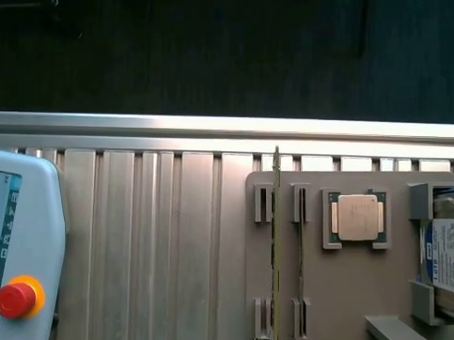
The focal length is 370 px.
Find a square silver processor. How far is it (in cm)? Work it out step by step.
Location: (357, 209)
Edges: (359, 194), (359, 240)
Size in pixels = 240 - 194 = 46 px
Real size ~ 4.3 cm
Depth = focal length * real size / size in pixels = 370 * 4.3 / 46 = 34.6 cm
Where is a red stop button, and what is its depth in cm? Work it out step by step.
Location: (15, 299)
Edges: (14, 284), (14, 317)
Size in pixels = 317 - 284 = 33 px
Real size ~ 2.8 cm
Depth = focal length * real size / size in pixels = 370 * 2.8 / 33 = 31.4 cm
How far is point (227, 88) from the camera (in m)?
1.24
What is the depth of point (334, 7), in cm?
126.9
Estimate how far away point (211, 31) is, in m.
1.25
